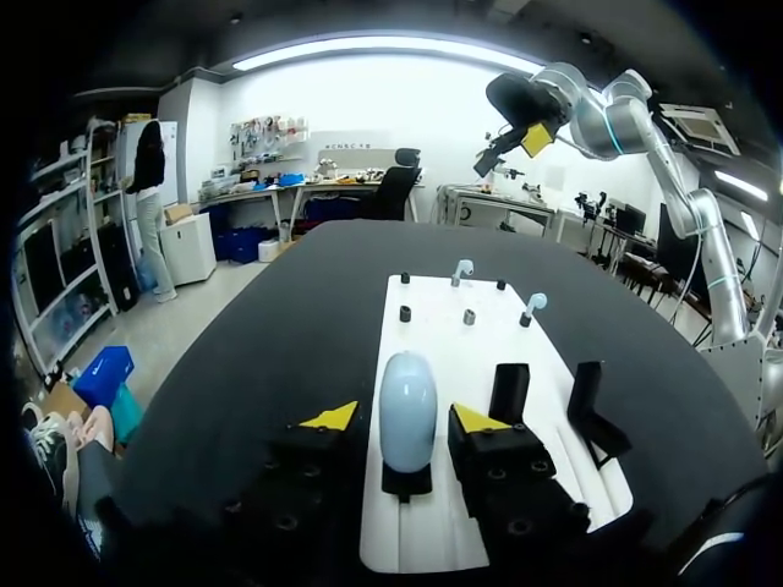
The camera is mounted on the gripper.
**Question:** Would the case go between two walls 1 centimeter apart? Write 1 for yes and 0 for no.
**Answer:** 0

